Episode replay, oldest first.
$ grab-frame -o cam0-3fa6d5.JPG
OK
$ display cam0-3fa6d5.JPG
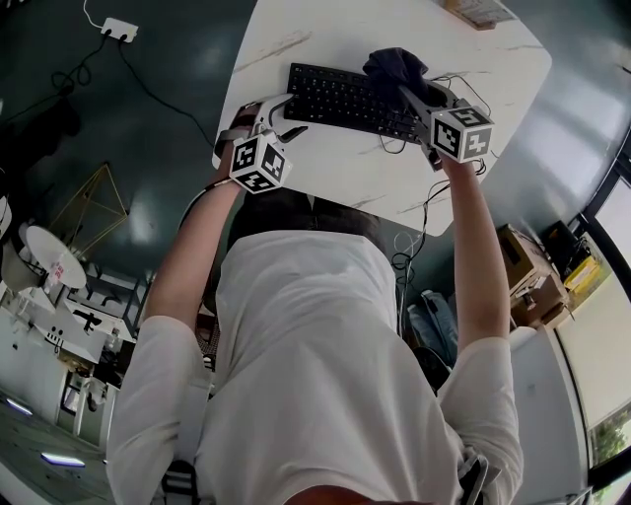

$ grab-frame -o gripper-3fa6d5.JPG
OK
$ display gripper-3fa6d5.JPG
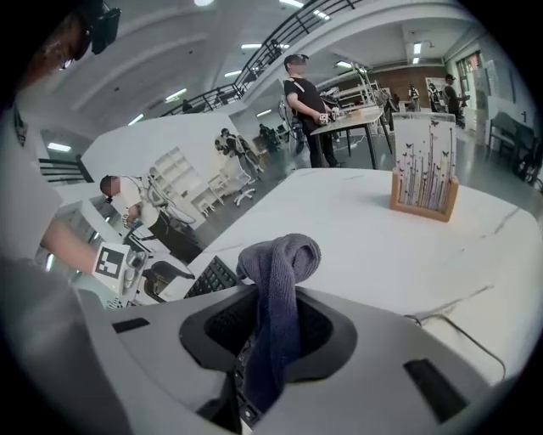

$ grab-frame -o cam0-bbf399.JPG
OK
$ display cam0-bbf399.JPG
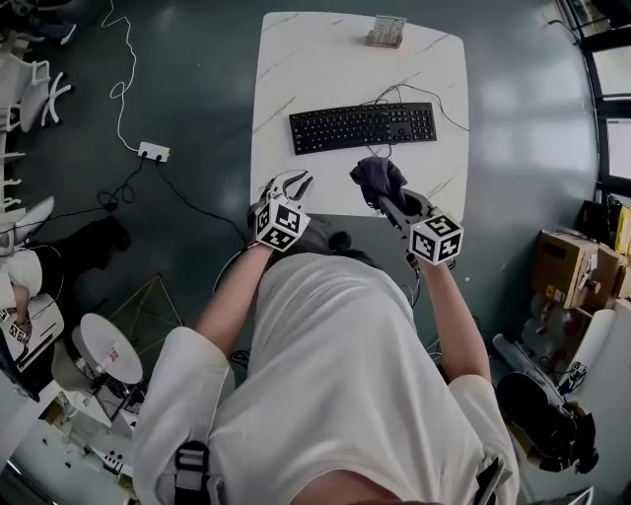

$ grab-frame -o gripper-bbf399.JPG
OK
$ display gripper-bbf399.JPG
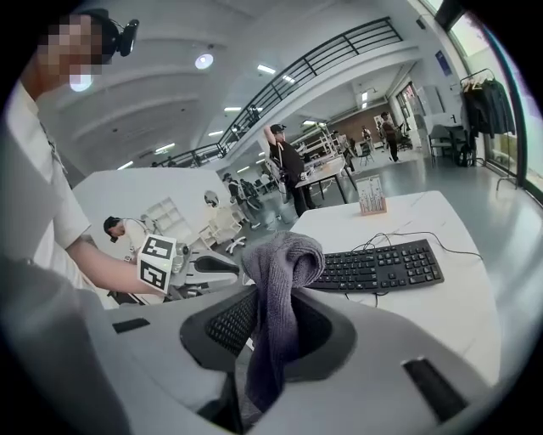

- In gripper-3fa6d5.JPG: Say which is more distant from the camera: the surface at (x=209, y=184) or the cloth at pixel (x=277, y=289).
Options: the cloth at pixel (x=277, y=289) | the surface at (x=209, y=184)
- the surface at (x=209, y=184)
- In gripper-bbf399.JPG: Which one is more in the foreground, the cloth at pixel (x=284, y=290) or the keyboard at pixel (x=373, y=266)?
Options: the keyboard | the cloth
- the cloth
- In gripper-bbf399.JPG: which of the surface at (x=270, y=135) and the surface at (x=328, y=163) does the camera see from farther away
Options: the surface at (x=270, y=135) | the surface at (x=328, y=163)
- the surface at (x=328, y=163)
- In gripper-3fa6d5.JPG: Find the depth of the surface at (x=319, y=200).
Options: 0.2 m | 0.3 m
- 0.3 m
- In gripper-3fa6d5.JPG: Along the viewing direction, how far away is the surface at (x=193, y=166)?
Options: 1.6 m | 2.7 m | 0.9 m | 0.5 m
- 2.7 m
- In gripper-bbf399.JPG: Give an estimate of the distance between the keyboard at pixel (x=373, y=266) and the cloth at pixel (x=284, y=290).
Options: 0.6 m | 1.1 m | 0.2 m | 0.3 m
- 0.3 m
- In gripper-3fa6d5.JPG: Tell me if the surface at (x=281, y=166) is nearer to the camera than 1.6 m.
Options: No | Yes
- No
